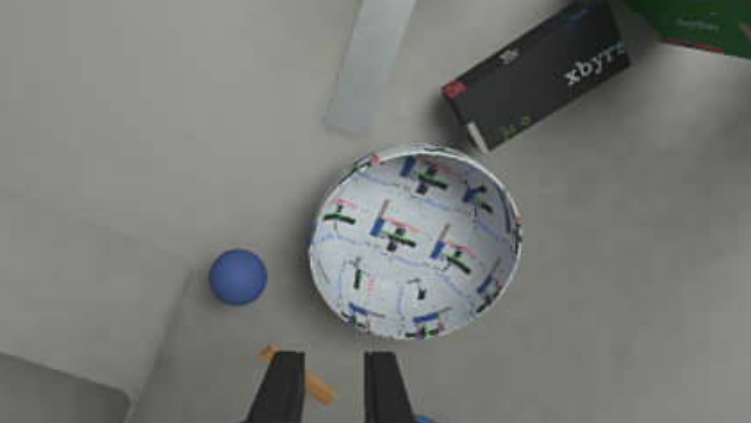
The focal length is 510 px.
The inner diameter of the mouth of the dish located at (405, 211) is 14.0 cm.
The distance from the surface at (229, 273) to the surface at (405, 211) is 13.8 cm.
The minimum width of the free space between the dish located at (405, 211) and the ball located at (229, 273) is 4.1 cm.
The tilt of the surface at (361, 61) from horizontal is 0°.
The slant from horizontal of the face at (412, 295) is 58°.
